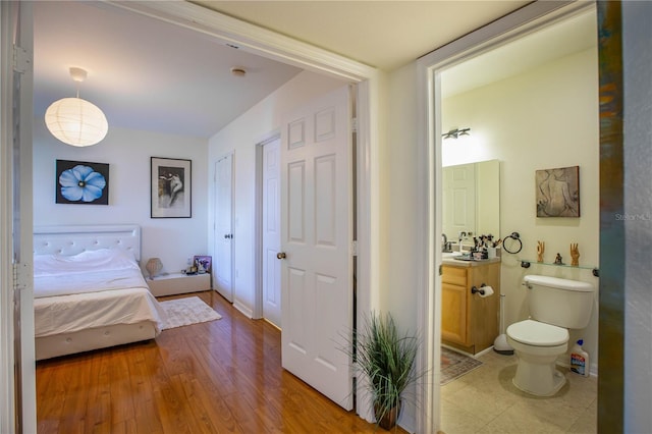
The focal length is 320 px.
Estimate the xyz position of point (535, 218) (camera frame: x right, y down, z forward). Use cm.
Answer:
(181, 1, 279)

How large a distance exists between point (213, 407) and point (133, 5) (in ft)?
7.26

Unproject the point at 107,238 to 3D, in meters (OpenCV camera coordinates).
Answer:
(-3.09, 0.31, 4.57)

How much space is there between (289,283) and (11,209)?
5.62ft

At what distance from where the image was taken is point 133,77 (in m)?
2.92

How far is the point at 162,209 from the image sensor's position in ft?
16.7

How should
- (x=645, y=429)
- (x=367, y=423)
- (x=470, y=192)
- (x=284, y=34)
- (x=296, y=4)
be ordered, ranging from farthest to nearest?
(x=470, y=192) → (x=367, y=423) → (x=284, y=34) → (x=296, y=4) → (x=645, y=429)

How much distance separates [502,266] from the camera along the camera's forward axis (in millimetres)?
3027

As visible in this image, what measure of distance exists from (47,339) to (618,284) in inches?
144

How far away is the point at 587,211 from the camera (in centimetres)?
248

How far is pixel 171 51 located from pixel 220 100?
1.11 metres

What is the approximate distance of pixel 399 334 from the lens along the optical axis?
1.96 meters

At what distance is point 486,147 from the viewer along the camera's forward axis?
3131 mm

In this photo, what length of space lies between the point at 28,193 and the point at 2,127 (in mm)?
241

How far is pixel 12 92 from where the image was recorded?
1070 mm

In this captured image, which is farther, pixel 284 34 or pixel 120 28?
pixel 120 28

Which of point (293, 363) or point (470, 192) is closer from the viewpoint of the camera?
point (293, 363)

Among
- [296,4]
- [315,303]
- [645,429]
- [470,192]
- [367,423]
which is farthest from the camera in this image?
[470,192]

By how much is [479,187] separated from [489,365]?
5.26 ft

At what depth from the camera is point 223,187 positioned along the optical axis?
4715 mm

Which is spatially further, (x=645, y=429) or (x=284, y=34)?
(x=284, y=34)

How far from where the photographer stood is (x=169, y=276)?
495cm

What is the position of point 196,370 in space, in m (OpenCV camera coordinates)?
(-1.04, 1.22, 2.58)
